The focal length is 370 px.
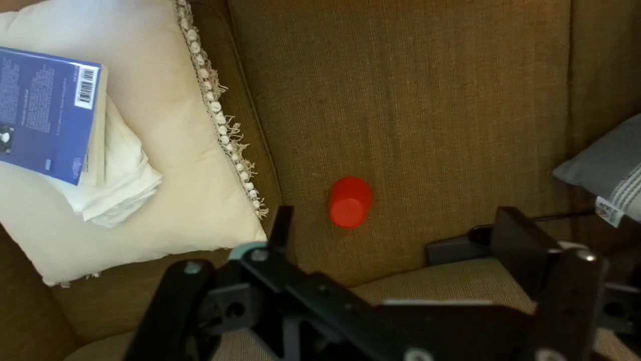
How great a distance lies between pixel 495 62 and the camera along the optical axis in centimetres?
59.5

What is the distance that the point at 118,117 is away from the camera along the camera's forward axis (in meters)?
0.496

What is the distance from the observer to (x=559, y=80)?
600 millimetres

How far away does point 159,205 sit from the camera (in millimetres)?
560

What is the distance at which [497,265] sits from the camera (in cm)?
64.3

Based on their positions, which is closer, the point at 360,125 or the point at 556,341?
the point at 556,341

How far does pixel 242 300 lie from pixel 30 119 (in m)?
0.537

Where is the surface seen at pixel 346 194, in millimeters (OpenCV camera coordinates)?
(40, 21, 609)

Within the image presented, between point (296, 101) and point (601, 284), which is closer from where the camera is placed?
point (601, 284)

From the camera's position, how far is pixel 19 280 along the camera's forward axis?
761mm

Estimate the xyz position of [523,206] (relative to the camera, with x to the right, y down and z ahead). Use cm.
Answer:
(36.0, 4.4, 65.9)

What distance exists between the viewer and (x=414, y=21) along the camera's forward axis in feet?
1.909

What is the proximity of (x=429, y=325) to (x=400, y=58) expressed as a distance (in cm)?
57.2

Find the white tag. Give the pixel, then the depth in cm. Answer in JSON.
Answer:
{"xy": [609, 211], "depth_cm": 57.4}

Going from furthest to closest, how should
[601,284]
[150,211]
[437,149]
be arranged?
[437,149] → [150,211] → [601,284]

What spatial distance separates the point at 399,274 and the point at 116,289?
0.596 meters

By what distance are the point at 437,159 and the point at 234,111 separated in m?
0.367

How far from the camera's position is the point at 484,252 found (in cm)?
67.2
